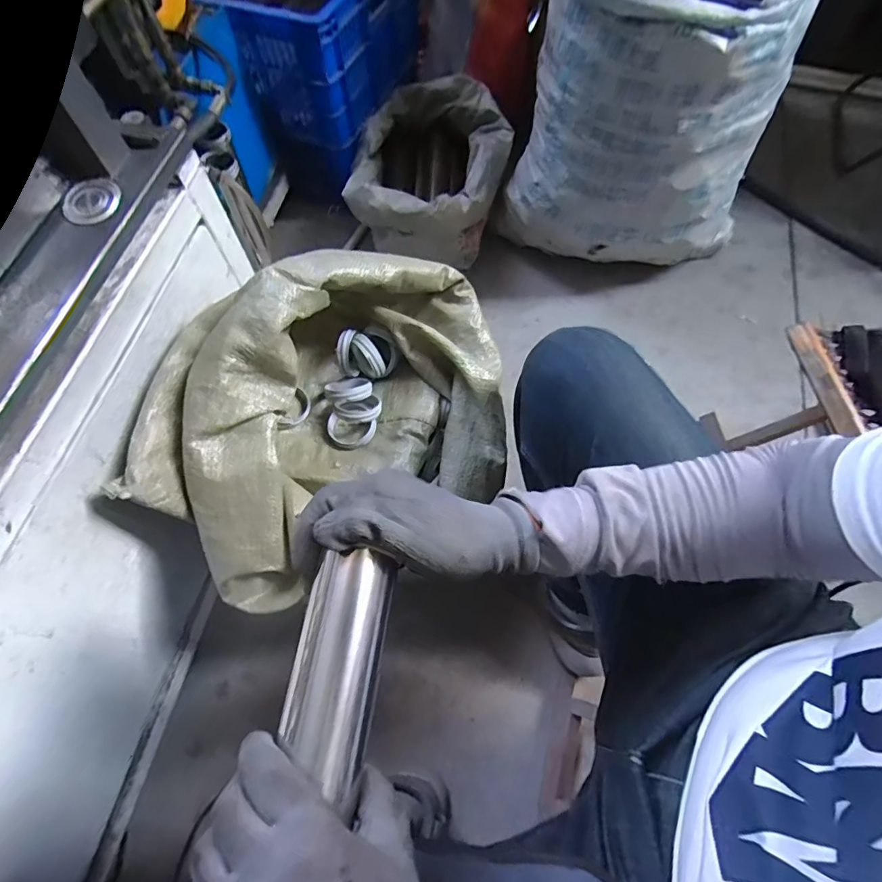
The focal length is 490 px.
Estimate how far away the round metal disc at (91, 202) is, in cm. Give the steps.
Edge pixels: (61, 202), (120, 202)
Actual size: about 5.7 cm
Size in the image = 120 - 61 = 59 px
Distance = focal length * actual size / size in the image = 490 * 5.7 / 59 = 47.3 cm
